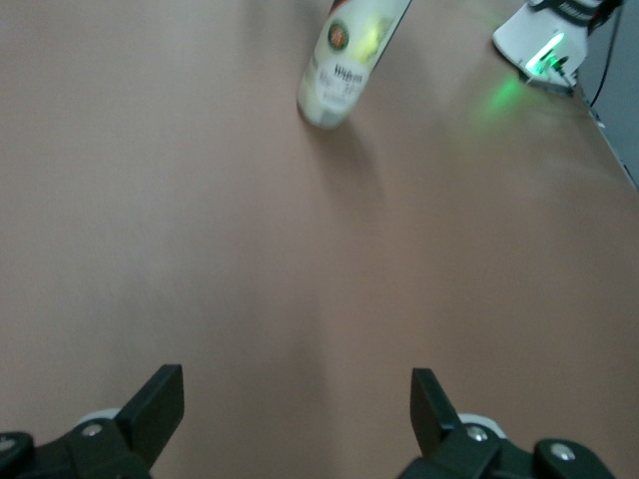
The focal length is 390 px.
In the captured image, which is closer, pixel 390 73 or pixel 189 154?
pixel 189 154

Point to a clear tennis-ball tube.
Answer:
(344, 55)

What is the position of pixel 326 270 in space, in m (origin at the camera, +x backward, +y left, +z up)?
(-0.401, -0.005, -0.028)

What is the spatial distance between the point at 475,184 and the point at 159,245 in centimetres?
44.5

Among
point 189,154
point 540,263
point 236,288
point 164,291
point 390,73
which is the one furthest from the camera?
point 390,73

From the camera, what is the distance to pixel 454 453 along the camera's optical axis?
0.317 feet

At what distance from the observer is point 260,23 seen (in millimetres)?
569

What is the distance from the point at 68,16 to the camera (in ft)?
1.443

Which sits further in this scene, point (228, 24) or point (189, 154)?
point (228, 24)

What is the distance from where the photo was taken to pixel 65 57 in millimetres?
411

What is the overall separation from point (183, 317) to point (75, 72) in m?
0.295

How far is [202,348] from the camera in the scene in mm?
320

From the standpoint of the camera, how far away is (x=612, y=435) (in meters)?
0.433

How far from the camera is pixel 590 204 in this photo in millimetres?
666

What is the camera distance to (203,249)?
36.3cm

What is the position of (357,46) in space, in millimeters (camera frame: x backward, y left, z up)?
(-411, -38, 212)

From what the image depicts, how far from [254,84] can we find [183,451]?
420mm

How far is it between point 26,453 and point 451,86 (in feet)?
2.447
